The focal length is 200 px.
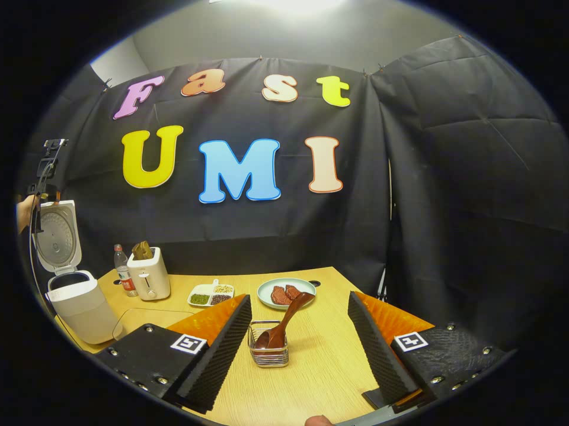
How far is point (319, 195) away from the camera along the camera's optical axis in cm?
81.0

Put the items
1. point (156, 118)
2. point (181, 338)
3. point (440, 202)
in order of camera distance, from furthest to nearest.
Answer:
point (156, 118) → point (440, 202) → point (181, 338)

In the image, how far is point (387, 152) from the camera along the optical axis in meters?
0.816

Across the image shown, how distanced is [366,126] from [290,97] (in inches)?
16.50

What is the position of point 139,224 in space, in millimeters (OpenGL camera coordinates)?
(-658, -55, -675)

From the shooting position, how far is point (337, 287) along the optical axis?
59.9 centimetres

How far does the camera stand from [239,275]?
0.748 metres

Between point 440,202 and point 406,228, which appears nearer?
point 440,202

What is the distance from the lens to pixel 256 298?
566mm

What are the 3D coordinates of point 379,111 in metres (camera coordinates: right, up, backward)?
(0.513, 0.651, -0.826)

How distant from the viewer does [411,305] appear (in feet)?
2.045

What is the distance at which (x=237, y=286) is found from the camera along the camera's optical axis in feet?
2.116

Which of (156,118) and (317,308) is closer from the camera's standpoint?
(317,308)

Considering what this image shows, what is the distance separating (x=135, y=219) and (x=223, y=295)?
1.834 feet

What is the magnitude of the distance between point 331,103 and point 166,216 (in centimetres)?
99.5

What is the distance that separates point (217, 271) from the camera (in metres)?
0.749

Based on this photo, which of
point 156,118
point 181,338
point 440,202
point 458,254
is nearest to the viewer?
point 181,338

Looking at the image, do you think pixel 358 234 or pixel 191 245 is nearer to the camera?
pixel 191 245

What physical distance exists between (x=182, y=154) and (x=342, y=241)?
83.9 centimetres

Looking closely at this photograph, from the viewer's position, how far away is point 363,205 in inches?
32.35

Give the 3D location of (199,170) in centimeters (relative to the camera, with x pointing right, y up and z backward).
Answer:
(-35.6, 19.9, -72.3)

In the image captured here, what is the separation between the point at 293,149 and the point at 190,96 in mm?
619

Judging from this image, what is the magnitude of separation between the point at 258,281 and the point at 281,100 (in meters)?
0.917
